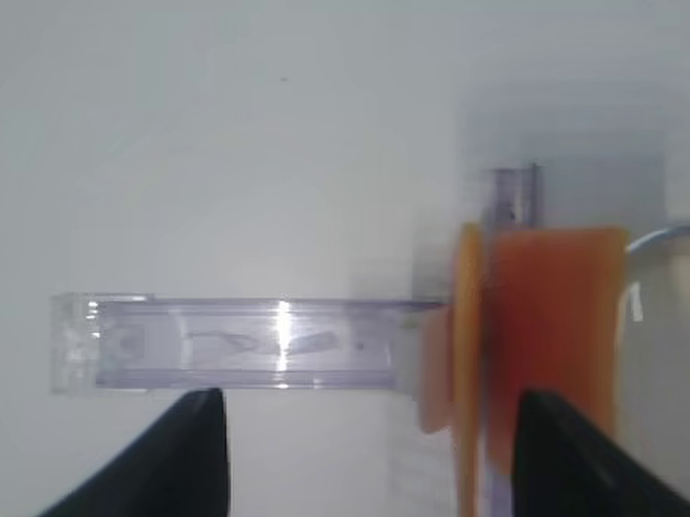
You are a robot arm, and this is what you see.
camera range to the surface at column 268, row 406: 30 centimetres.
true distance the surface at column 175, row 133 to the surface at column 684, row 81: 19 centimetres.
the surface at column 379, row 260 distance from lens: 29 centimetres.
measured distance the surface at column 268, row 406 to the surface at column 427, row 339: 8 centimetres.
camera-to-surface at column 199, row 95 distance: 29 centimetres.
the surface at column 175, row 133 depth value: 29 centimetres.
